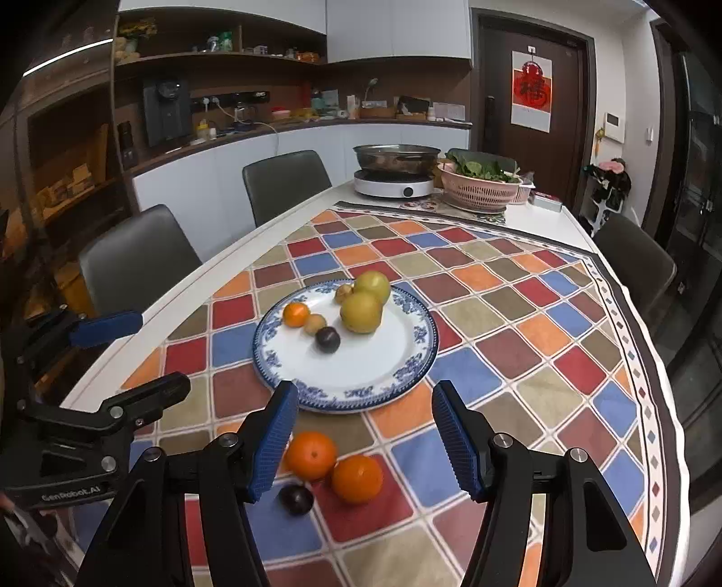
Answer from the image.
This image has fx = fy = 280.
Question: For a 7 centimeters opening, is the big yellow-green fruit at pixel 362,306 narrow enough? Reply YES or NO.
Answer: YES.

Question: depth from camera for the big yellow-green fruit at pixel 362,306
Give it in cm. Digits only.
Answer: 31.2

